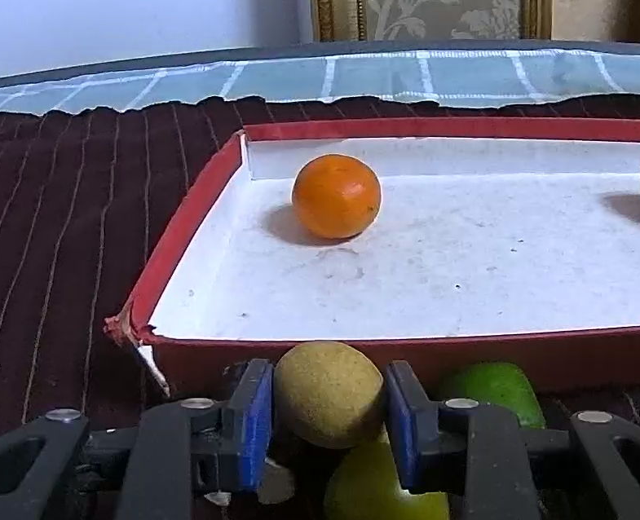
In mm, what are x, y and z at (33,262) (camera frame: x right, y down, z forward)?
(-153, 3, 301)

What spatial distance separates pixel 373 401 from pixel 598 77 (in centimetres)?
49.2

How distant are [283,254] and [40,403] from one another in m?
0.131

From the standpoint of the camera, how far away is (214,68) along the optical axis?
1.943 feet

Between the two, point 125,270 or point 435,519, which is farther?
point 125,270

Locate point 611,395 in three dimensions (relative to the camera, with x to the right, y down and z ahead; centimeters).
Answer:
(10.2, 4.9, 19.4)

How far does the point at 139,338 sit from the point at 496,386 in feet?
0.366

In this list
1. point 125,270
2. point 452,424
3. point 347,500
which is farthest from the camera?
point 125,270

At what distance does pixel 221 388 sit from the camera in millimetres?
190

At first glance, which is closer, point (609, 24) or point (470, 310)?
point (470, 310)

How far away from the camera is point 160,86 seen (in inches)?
22.09

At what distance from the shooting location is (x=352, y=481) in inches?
5.88

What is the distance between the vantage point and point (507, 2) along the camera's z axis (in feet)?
2.948

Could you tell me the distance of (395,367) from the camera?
5.69 inches

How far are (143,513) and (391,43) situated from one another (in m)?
0.621

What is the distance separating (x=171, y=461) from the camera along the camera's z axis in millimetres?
85

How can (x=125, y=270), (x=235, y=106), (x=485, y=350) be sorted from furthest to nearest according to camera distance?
(x=235, y=106) → (x=125, y=270) → (x=485, y=350)

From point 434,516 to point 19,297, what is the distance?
22.1 centimetres

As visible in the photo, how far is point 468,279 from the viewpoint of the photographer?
26.2 cm

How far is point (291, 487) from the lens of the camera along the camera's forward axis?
0.572ft

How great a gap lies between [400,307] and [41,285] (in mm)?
174

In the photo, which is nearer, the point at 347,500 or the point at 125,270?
the point at 347,500

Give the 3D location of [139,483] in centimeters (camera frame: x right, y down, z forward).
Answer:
(-2.5, 3.1, 7.8)
